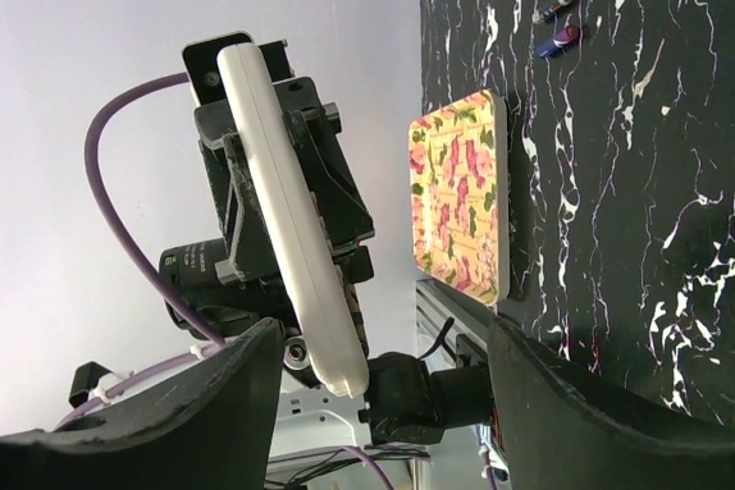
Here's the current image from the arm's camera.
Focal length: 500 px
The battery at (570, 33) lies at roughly 355mm from the camera.
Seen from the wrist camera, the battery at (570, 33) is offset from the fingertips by 129mm to the right.
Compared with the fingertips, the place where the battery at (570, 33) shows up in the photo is higher.
